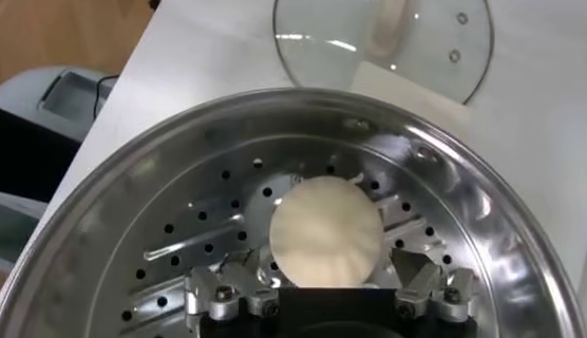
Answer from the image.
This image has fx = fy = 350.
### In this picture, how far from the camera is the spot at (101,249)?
approx. 22.8 cm

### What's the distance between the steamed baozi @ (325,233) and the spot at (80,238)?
approx. 13.9 cm

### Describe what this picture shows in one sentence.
A gripper is positioned over a round, pale bun-like item in a perforated metal steamer, with a clear lid lying on the white table beside it.

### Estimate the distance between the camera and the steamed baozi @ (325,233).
approx. 20.5 cm

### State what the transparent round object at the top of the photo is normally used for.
Covering a pot or pan

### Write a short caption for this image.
A robotic gripper reaches into a shiny steamer.

